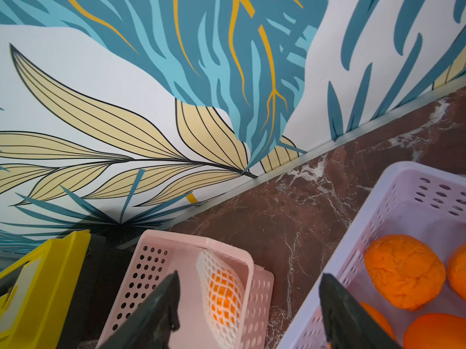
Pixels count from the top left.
end effector lateral offset to the orange at (404, 267): right by 14.0 cm
fingertips to the pink basket at (165, 252) along approach axis: 23.1 cm
the orange at (404, 267) ahead of fingertips along the approach axis: 6.0 cm
the pink basket at (165, 252) left-right relation to gripper: left
